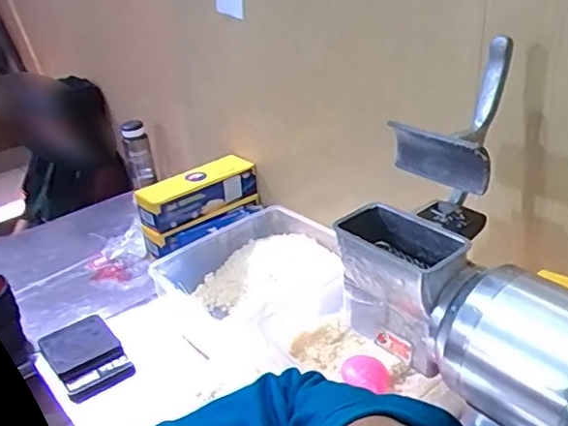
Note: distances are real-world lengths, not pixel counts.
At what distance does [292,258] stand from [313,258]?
0.043 m

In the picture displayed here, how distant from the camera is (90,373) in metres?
1.006

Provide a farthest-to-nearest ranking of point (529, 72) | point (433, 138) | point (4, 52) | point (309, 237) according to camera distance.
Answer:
point (4, 52) → point (309, 237) → point (529, 72) → point (433, 138)

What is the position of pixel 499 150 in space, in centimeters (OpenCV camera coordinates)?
(31.2, -9.0, 83.8)

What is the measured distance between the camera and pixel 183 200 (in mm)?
1217

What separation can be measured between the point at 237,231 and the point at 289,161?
21.6cm

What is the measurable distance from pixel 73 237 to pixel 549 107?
1.198 metres

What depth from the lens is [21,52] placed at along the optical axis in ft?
6.895

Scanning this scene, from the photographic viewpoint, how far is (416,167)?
73.1 cm

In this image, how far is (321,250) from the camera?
121.8 cm

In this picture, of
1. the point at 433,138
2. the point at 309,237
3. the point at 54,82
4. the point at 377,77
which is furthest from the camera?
the point at 54,82

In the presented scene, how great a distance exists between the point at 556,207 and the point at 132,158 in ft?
3.714

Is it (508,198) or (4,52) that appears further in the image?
(4,52)

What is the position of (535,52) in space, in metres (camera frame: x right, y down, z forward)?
(0.332, -0.211, 0.764)

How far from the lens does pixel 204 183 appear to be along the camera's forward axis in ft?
4.124

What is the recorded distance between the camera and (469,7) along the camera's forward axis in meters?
0.855

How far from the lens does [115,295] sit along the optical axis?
131.2 centimetres

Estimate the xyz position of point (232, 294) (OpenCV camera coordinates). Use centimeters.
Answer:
(-10.6, 16.9, 118.5)

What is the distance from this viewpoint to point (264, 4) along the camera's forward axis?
1110mm

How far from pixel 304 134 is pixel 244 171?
0.160 meters

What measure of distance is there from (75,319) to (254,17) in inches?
28.63

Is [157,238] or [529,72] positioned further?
[157,238]

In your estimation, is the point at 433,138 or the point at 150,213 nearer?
the point at 433,138
